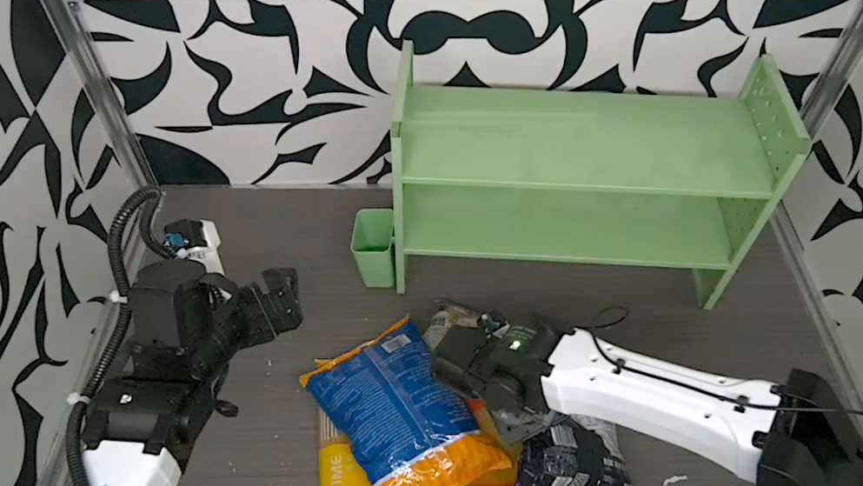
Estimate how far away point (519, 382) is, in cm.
58.2
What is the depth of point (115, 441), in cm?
50.5
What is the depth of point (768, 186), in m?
0.855
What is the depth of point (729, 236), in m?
0.995
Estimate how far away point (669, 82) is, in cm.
111.9
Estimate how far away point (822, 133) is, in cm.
114.2
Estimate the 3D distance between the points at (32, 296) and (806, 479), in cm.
96.2
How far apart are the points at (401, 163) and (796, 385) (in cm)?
51.8
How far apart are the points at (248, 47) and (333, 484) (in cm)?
67.9
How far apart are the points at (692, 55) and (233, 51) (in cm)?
74.0
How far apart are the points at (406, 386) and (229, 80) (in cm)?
60.3
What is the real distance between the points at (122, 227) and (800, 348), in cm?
96.9
